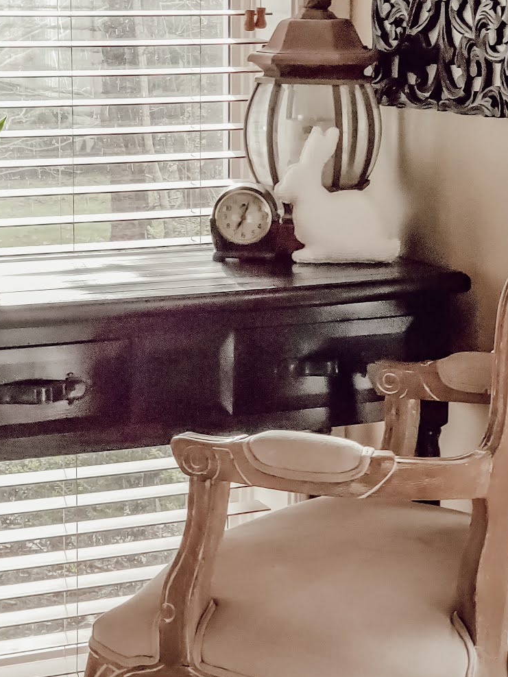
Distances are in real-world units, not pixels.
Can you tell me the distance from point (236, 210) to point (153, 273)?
193mm

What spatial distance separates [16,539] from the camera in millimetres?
2697

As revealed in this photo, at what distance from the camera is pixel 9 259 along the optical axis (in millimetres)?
2625

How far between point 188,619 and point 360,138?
0.98 meters

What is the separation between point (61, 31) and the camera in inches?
105

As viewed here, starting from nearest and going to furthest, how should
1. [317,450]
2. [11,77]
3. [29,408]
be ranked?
[317,450], [29,408], [11,77]

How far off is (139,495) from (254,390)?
555 mm

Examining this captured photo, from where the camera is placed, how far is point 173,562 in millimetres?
1880

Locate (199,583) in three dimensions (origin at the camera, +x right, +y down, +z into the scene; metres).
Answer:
(-0.07, 0.30, 1.88)

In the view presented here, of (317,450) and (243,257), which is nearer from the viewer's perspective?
(317,450)

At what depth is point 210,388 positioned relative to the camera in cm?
230

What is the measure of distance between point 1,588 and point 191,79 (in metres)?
0.97

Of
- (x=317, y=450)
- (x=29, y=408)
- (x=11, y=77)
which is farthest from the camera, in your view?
(x=11, y=77)

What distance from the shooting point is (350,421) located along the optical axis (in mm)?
2430

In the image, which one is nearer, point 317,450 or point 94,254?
point 317,450

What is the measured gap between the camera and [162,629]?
1.91 m

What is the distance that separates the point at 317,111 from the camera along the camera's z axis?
2.55m

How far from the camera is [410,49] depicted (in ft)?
8.50

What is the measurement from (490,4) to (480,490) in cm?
90

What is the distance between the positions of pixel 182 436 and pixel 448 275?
740mm

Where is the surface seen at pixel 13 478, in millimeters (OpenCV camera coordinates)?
(-421, 245, 2699)

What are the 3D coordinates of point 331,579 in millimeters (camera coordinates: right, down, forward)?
(96, 301, 1943)

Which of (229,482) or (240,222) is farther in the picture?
(240,222)
